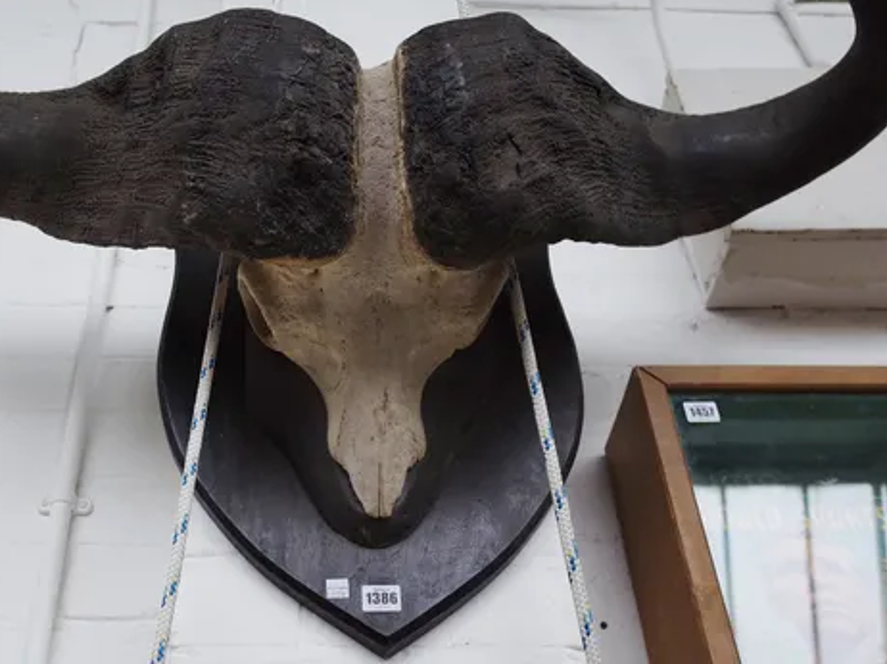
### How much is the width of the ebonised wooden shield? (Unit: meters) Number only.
0.38

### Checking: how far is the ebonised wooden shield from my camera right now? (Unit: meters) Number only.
1.76

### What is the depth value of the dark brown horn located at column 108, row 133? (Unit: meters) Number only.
1.58

